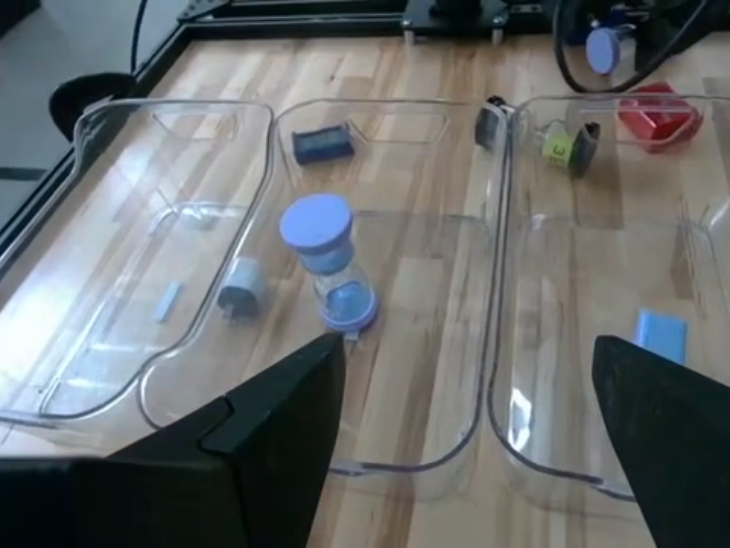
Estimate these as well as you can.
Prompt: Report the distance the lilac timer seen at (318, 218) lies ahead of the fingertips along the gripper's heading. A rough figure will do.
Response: 8 inches

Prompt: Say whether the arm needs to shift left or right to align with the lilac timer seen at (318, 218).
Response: left

